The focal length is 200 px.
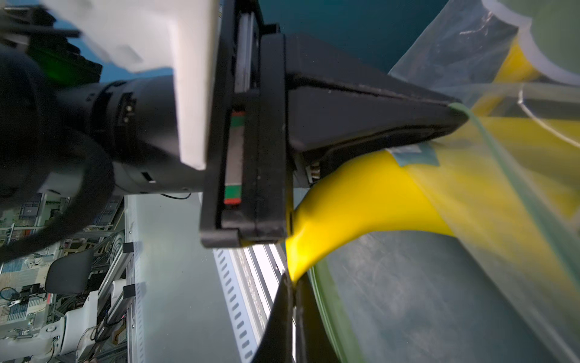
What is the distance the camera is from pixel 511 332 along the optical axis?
0.13 metres

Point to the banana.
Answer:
(361, 194)

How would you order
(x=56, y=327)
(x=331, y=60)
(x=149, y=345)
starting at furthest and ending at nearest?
(x=56, y=327), (x=149, y=345), (x=331, y=60)

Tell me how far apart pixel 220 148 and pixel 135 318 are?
70.2 centimetres

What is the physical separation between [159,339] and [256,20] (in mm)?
578

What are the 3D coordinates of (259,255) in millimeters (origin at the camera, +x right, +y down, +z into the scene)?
(-41, 104, 283)

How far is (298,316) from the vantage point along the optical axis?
0.230ft

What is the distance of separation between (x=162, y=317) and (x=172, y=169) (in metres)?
0.51

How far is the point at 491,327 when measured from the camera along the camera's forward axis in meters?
0.14

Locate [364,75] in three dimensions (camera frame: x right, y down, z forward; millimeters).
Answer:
(27, -33, 73)

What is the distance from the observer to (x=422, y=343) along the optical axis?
0.16 metres

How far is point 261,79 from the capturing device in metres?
0.07

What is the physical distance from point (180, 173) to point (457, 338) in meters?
0.21

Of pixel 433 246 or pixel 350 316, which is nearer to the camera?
pixel 433 246

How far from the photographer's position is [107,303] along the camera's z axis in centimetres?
65.9

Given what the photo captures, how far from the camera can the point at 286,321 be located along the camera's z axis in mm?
67

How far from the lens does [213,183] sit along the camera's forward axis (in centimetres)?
6.2

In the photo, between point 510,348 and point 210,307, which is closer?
point 510,348
